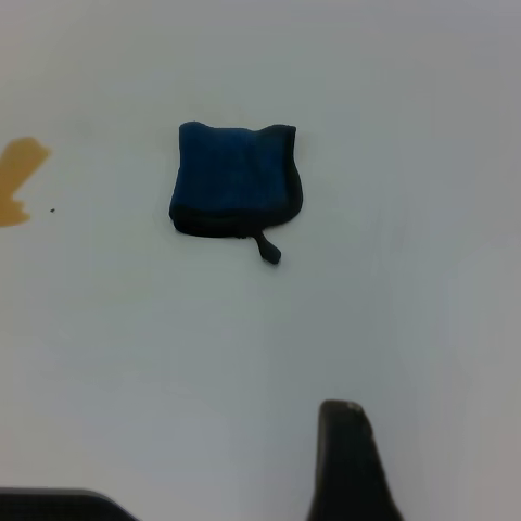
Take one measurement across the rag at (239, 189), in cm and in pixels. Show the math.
Actual size ≈ 11.3 cm
Endpoints: (175, 181), (302, 197)
Size in the image = √((302 − 175)² + (197 − 181)²) = 128 px
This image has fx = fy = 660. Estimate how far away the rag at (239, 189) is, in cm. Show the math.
Distance = focal length × actual size / size in the image = 660 × 11.3 / 128 = 58.3 cm
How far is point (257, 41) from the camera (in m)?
0.711
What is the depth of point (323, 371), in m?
0.499
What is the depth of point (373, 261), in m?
0.551
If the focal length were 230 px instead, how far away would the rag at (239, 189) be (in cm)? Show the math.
Distance = focal length × actual size / size in the image = 230 × 11.3 / 128 = 20.3 cm
